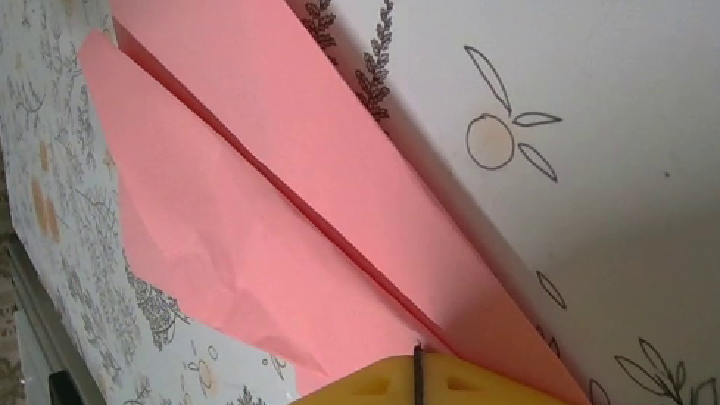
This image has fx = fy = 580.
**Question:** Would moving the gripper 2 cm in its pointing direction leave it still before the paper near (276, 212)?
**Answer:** Yes.

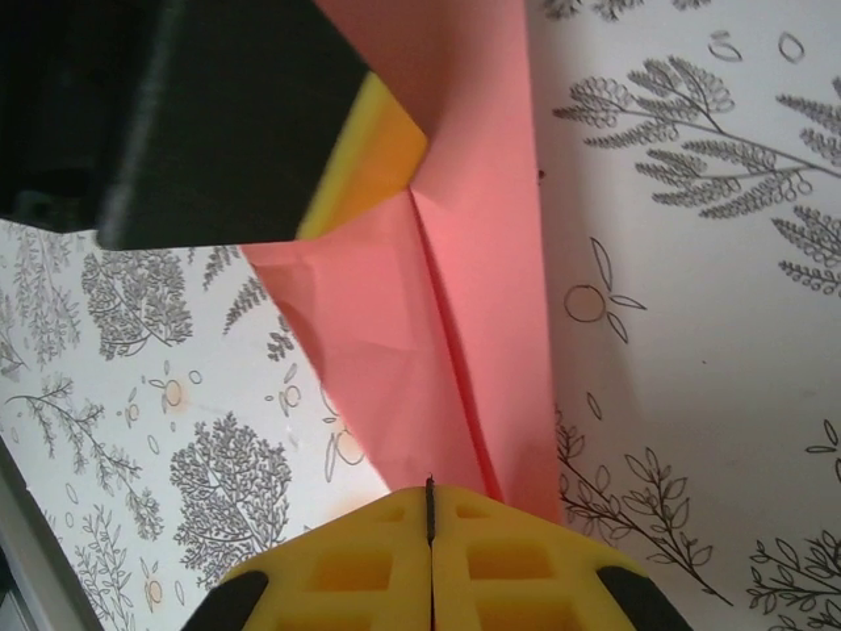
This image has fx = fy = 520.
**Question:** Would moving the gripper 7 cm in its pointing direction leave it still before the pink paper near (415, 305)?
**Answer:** No.

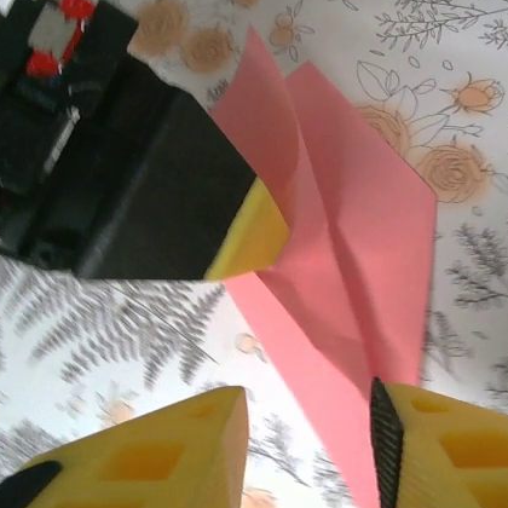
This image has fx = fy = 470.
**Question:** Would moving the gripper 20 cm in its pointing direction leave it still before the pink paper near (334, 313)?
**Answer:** No.

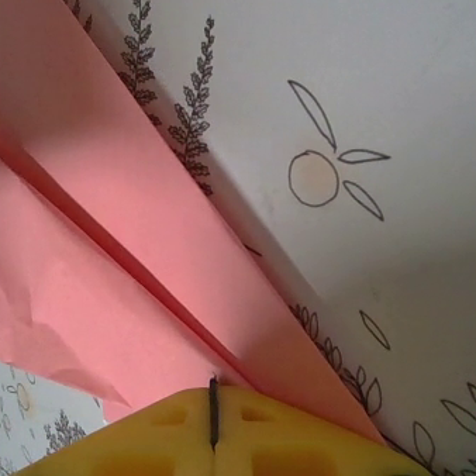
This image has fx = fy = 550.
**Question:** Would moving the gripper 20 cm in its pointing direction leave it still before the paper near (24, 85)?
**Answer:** No.

